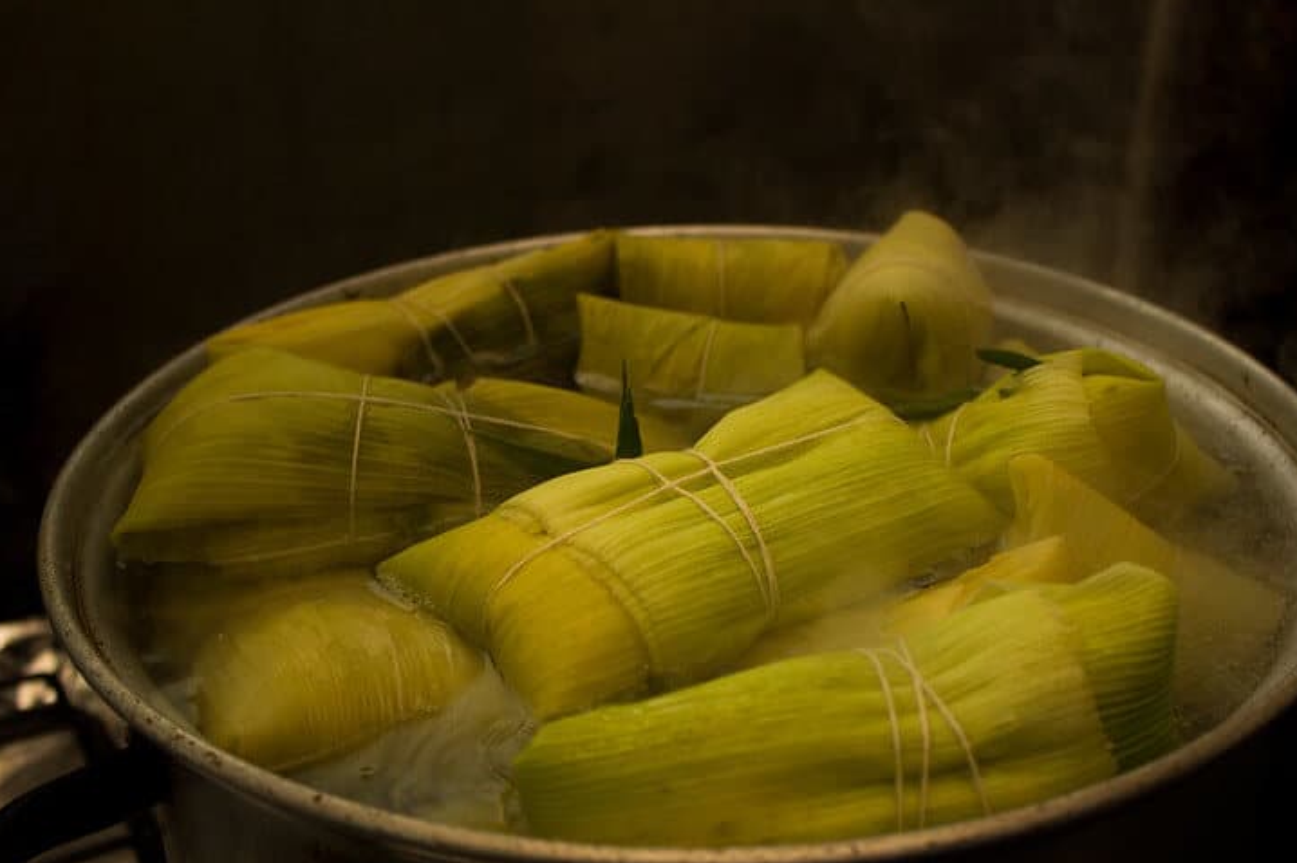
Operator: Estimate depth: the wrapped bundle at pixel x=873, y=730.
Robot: Depth: 445 mm.
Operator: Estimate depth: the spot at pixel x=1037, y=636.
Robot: Depth: 458 mm.
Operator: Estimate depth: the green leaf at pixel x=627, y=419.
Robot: Depth: 560 mm.
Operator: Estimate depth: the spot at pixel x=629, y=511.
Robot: Depth: 511 mm.
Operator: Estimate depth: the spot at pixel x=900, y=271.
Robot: Depth: 629 mm.
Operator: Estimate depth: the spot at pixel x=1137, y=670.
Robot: Depth: 461 mm.
